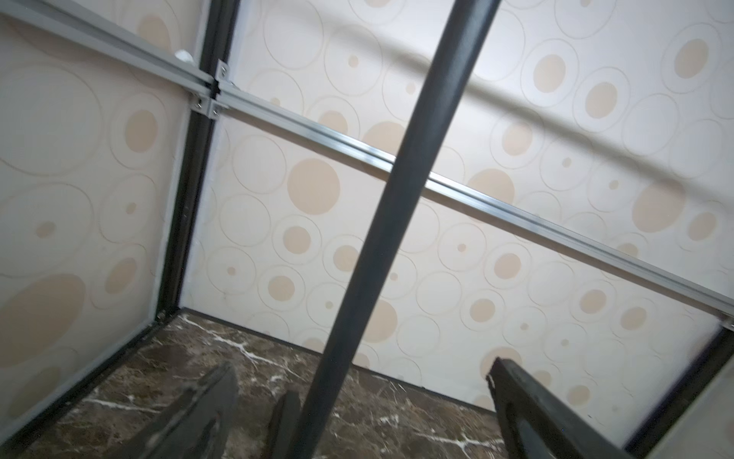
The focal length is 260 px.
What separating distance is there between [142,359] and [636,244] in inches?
37.99

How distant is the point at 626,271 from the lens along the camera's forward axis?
56.4 centimetres

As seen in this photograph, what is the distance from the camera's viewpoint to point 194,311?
561mm

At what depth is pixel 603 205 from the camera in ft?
1.721

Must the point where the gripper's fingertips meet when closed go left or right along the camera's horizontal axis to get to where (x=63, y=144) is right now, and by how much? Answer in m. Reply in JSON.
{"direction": "left", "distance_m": 0.320}

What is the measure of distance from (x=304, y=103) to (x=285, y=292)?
367 millimetres

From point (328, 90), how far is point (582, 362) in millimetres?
824

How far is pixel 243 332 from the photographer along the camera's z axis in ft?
1.785

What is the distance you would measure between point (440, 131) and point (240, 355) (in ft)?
1.722

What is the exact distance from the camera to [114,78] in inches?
11.76

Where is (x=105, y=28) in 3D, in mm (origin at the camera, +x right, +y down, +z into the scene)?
(-250, -182, 248)

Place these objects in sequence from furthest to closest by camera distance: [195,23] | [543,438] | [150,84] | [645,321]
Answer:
[645,321] → [195,23] → [150,84] → [543,438]

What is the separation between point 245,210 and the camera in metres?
0.522

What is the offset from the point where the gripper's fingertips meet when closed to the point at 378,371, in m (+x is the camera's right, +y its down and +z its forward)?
(0.036, 0.273, 0.526)

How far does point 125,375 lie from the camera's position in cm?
38.3

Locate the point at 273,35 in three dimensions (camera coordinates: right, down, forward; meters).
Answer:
(-0.156, -0.313, 0.443)

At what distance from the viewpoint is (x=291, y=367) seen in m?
0.510

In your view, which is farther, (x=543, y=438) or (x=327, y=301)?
(x=327, y=301)

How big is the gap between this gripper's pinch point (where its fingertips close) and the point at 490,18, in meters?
0.165

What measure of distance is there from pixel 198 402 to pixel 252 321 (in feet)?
1.872

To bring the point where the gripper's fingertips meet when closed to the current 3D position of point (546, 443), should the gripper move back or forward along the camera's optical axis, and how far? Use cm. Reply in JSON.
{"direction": "back", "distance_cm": 2.7}

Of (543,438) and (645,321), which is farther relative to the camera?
(645,321)

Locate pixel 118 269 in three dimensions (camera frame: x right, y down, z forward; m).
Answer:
(-0.390, 0.060, 0.407)

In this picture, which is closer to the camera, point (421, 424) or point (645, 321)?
point (421, 424)

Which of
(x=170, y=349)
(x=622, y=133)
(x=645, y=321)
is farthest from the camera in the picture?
(x=645, y=321)

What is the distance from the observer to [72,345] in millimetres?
371

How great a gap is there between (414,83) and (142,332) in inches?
26.63
